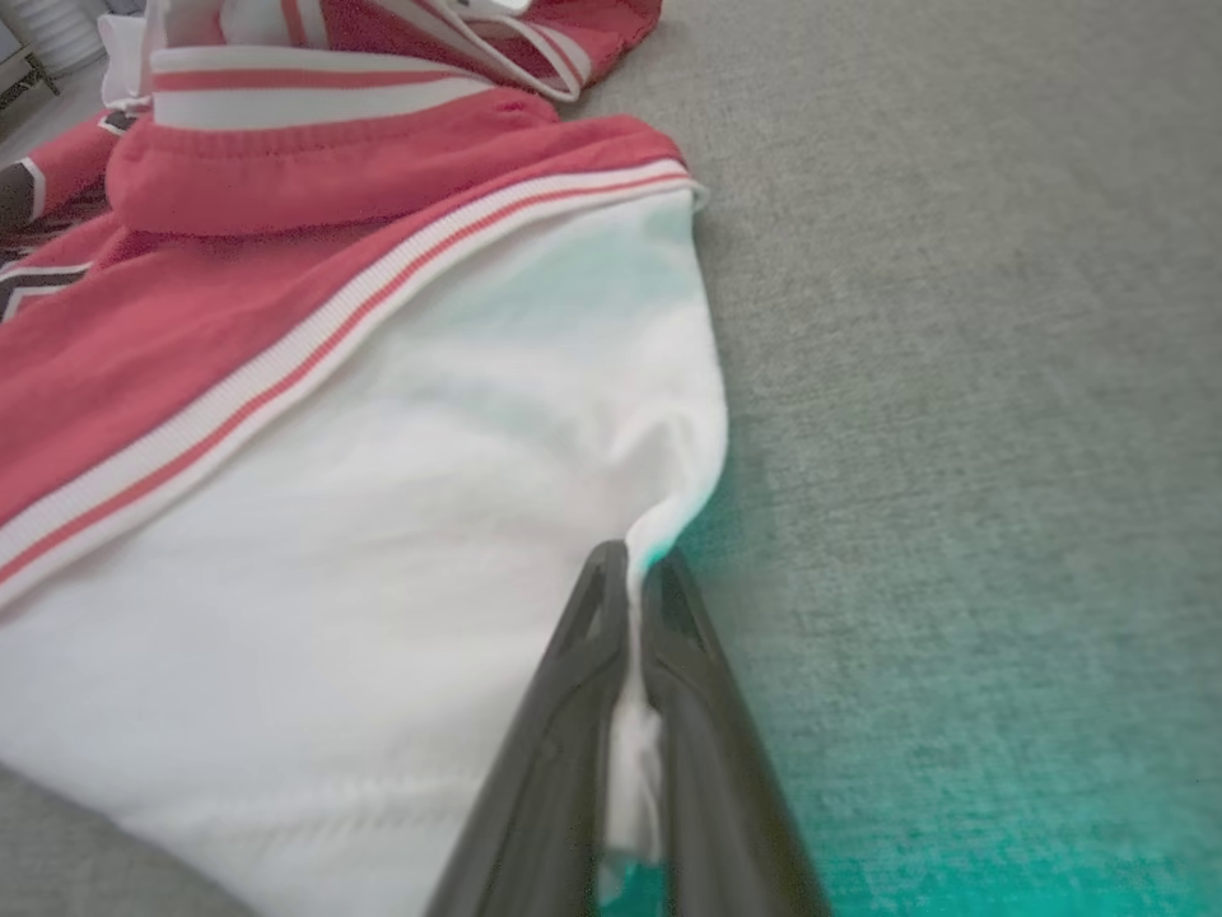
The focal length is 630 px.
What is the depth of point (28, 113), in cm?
205.7
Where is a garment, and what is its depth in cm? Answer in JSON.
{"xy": [265, 380], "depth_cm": 11.6}
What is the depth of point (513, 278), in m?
0.115
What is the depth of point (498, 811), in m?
0.062
